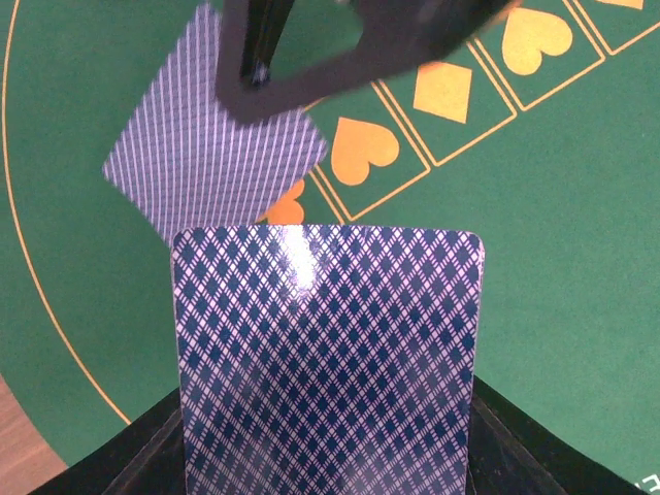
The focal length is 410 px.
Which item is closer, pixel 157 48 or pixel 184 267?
pixel 184 267

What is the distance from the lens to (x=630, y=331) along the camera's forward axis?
17.5cm

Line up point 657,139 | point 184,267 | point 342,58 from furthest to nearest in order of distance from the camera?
1. point 657,139
2. point 342,58
3. point 184,267

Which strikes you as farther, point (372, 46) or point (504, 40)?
point (504, 40)

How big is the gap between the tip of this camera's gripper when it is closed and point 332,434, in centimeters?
1.6

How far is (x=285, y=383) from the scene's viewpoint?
0.252ft

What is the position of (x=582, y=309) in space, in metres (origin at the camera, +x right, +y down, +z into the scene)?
(0.112, 0.026, 0.176)

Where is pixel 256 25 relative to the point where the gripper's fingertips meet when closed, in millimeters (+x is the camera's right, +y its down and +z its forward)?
(-21, -99, 20)

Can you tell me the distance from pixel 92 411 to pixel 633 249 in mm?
258

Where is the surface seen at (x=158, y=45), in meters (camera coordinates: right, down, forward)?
(-0.080, -0.097, 0.189)

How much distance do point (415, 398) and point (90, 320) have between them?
17.2 cm

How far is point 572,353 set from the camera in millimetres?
176

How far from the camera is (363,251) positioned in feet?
0.249

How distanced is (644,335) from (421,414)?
15.4 cm

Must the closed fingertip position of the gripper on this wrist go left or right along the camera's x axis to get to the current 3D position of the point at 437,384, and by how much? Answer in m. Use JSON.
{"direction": "right", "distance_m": 0.020}

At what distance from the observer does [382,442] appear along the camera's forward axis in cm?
7.9

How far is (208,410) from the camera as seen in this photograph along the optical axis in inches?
2.93

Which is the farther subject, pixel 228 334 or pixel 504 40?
pixel 504 40

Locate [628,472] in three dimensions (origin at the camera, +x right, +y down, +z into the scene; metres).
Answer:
(0.131, 0.096, 0.175)

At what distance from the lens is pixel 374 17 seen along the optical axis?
8.3cm

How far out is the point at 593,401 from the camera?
17.6 centimetres

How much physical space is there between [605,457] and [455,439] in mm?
148

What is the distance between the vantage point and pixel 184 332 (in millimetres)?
72

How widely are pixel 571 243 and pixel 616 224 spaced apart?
2.1cm

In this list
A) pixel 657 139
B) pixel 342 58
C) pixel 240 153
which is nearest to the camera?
pixel 342 58

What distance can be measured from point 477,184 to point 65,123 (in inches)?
7.70

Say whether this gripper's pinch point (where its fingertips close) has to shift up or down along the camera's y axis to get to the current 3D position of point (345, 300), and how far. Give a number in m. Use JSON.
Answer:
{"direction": "up", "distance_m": 0.025}
